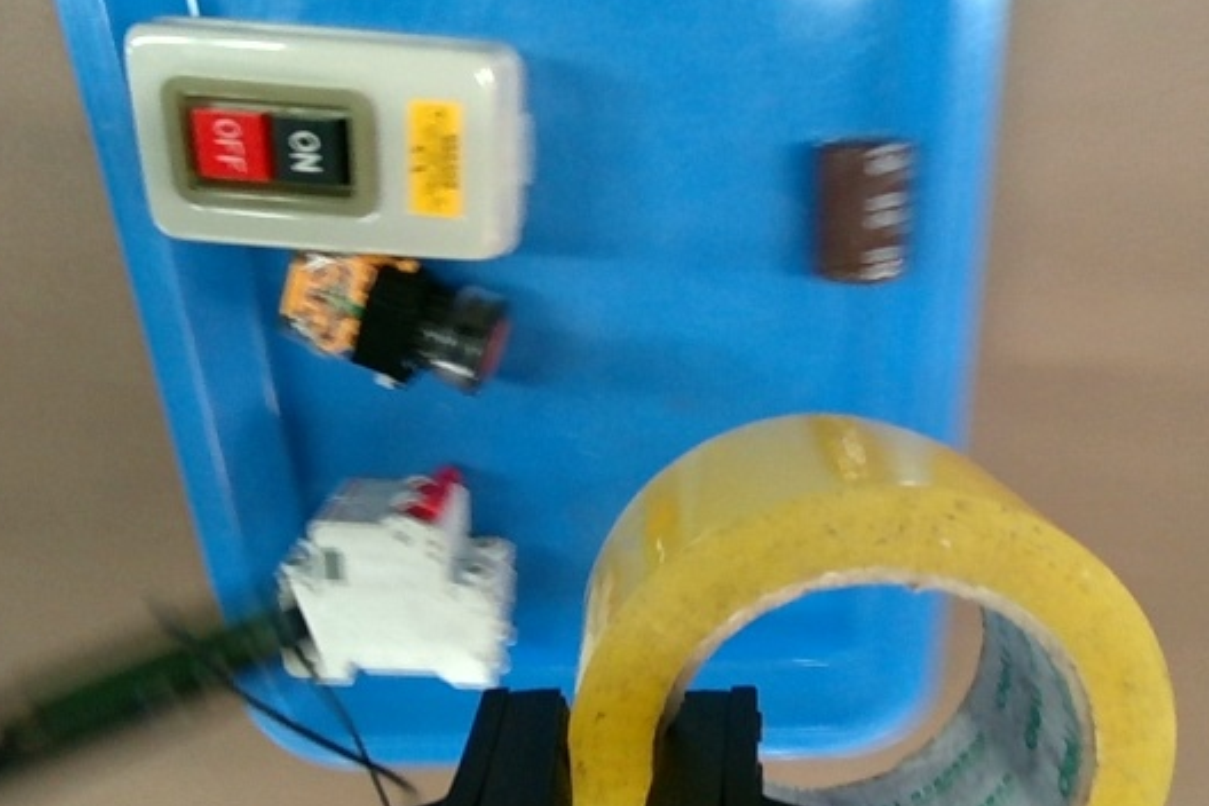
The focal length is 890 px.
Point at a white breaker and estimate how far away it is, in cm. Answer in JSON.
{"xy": [392, 580], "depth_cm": 31.0}
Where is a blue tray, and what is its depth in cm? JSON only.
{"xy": [706, 24], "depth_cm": 27.3}
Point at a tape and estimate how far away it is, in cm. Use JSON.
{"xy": [1047, 772], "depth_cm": 15.1}
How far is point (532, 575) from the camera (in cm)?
35.2
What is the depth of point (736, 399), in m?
0.322
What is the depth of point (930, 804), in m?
0.174
